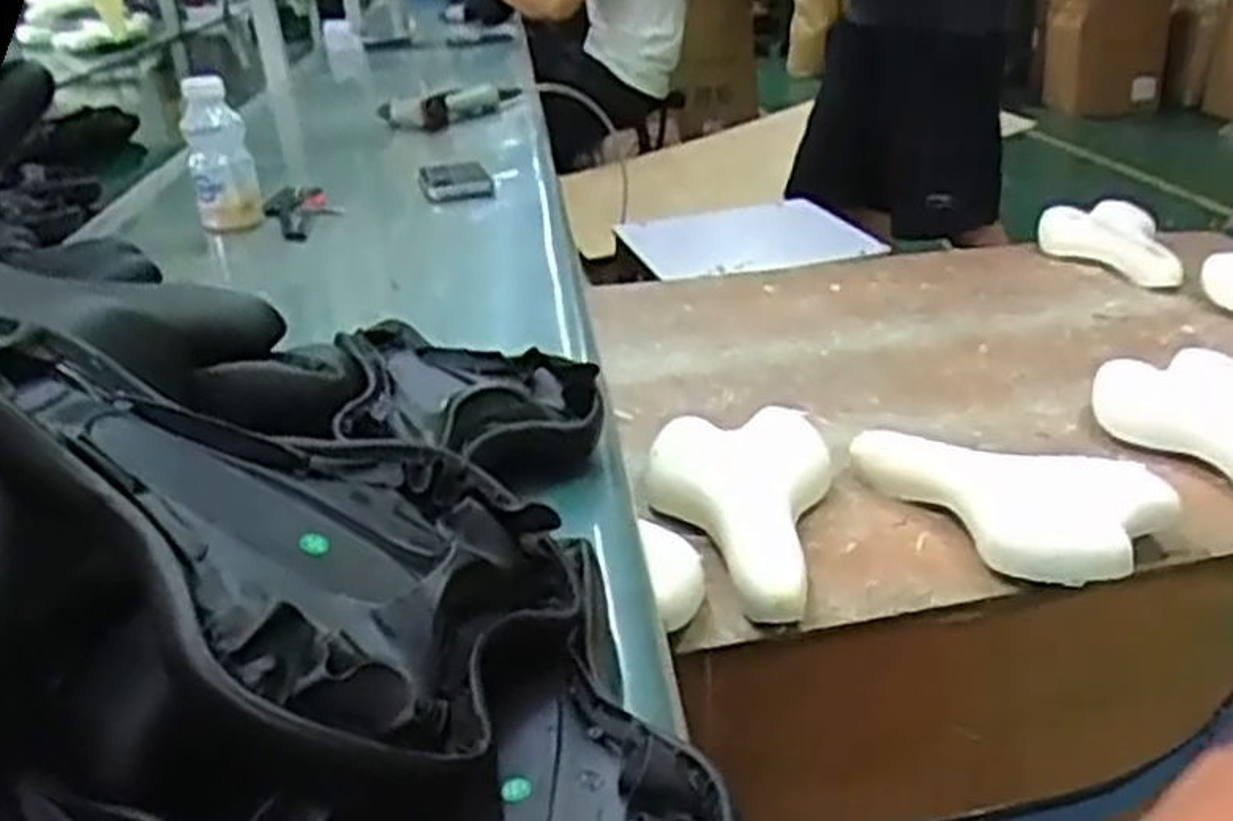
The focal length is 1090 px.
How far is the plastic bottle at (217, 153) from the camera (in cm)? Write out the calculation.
Endpoints: (199, 75), (237, 231)
Physical span ~ 17.5 cm
Span in the image = sqrt((237 - 199)**2 + (231 - 75)**2) = 161 px
Distance from the camera = focal length * physical span / span in the image = 1090 * 17.5 / 161 = 118.5 cm
